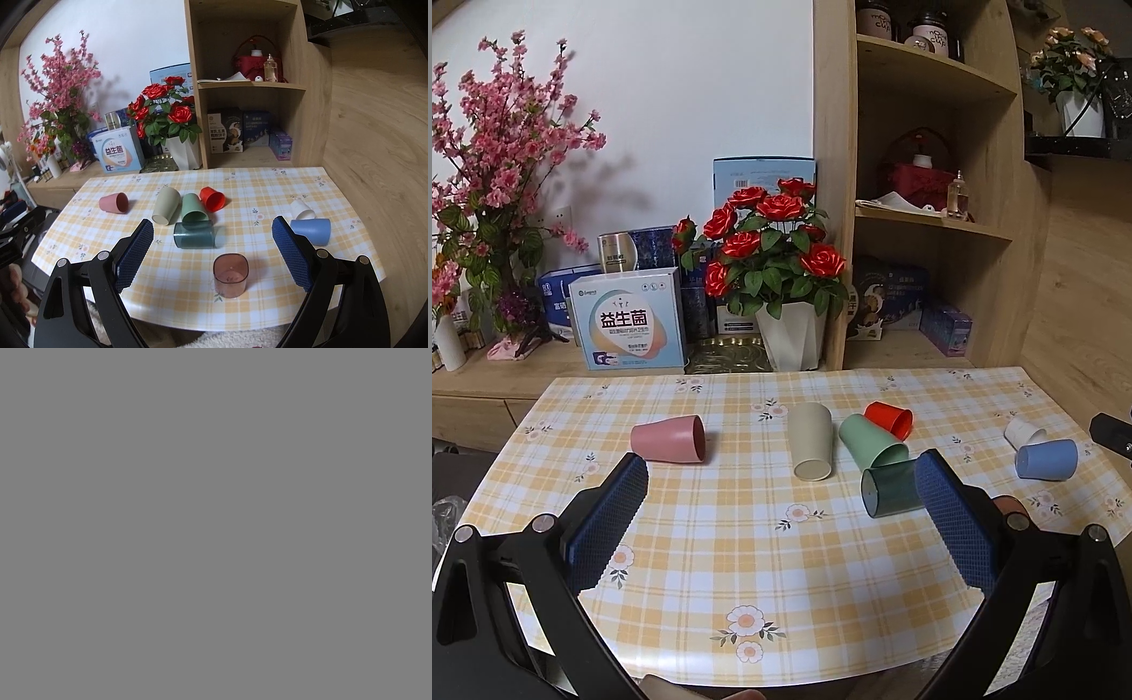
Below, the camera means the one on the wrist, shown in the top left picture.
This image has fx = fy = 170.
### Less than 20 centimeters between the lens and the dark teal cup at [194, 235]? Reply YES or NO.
NO.

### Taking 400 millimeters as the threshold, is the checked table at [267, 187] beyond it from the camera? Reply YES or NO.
YES.

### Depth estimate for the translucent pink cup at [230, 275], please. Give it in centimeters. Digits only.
31.7

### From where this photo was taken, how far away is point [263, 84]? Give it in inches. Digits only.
19.6

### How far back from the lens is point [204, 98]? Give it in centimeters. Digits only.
67.0

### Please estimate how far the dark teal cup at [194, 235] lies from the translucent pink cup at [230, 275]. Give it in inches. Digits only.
5.0

